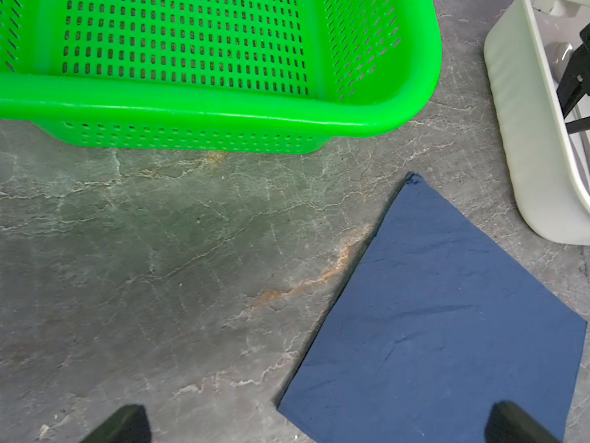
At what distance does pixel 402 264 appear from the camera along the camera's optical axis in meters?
0.261

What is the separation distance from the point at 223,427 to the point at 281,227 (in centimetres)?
12.1

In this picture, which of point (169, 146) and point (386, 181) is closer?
point (169, 146)

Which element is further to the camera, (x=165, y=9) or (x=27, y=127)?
(x=165, y=9)

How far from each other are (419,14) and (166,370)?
24.4cm

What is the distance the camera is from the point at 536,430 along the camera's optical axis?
7.2cm

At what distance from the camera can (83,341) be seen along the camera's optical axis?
197 millimetres

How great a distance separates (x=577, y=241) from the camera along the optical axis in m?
0.285

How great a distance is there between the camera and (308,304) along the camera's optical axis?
235mm

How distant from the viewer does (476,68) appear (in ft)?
1.155

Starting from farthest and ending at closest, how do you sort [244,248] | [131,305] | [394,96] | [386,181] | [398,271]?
[386,181] > [398,271] > [244,248] > [131,305] > [394,96]

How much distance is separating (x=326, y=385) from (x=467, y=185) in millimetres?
203

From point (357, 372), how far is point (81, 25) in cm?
28.7

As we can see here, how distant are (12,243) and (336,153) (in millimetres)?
216

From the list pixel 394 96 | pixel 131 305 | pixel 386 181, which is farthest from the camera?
pixel 386 181

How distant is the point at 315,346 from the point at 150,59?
217 millimetres

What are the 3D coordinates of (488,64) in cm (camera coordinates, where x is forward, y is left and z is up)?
(35.0, -19.9, 15.0)

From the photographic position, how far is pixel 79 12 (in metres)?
0.247

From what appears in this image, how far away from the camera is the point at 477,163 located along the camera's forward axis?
31.4cm

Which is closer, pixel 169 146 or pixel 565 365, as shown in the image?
pixel 169 146

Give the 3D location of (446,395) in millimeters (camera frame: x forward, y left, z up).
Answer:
(240, -108, -116)

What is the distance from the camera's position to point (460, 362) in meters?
0.250

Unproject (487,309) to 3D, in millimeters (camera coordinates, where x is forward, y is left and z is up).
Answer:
(269, -155, -66)
